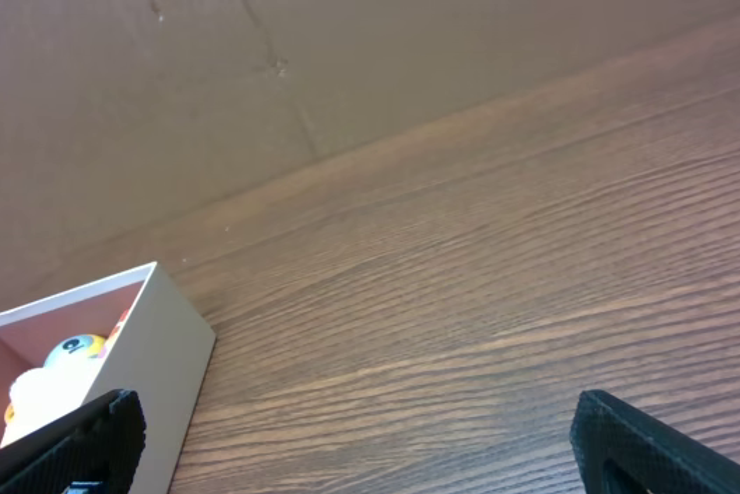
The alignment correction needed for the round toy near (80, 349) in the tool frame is 22.6 centimeters left and 15.9 centimeters down.
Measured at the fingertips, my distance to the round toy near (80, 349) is 36.2 centimeters.
